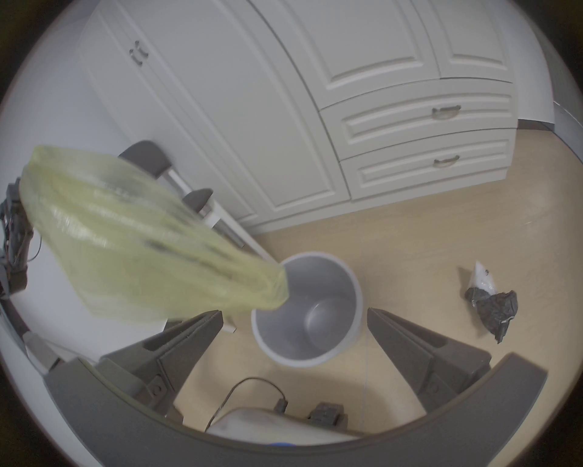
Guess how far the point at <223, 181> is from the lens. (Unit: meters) 0.648 meters
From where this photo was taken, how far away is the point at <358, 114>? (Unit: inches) 14.5 inches
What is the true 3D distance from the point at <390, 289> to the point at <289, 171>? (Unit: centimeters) 53.2 centimeters
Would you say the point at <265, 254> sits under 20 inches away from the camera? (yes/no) No
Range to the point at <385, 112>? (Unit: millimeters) 344 millimeters
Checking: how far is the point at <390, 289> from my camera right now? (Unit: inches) 16.2 inches
